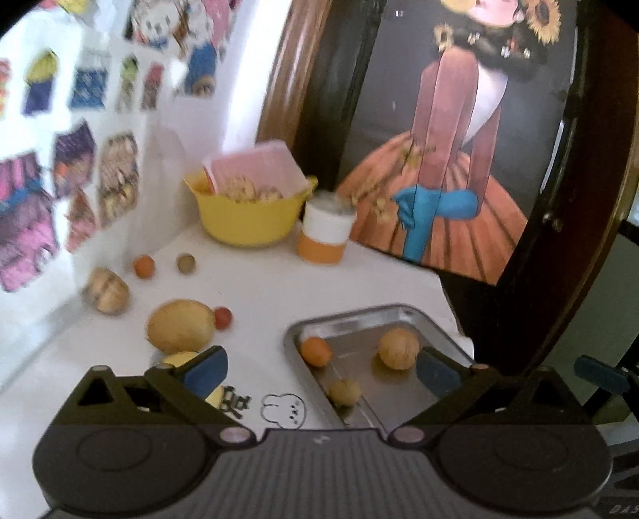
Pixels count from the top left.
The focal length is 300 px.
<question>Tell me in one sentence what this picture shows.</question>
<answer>A black gripper is poised over a white tabletop holding fruit-like items, a metal tray, a yellow bowl and a cup, with stickers and a large painted figure behind.</answer>
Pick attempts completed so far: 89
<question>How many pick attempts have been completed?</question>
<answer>So far, 89 pick attempts have been completed.</answer>
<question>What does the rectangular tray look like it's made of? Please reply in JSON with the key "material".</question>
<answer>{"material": "metal"}</answer>
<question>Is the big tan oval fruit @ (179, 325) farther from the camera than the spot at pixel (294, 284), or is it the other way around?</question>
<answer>the spot at pixel (294, 284)</answer>
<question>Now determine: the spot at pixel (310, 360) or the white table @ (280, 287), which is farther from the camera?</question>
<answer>the white table @ (280, 287)</answer>
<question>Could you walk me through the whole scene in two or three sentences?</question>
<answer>A dark gripper reaches over a white surface scattered with round and oval items that look like fruit and nuts, some of them in a silver tray. Behind them are a yellow bowl with a pink item in it and a white and orange cup. Colorful stickers cover the wall on the left, and a large picture of a figure in an orange skirt and blue gloves stands at the back right.</answer>
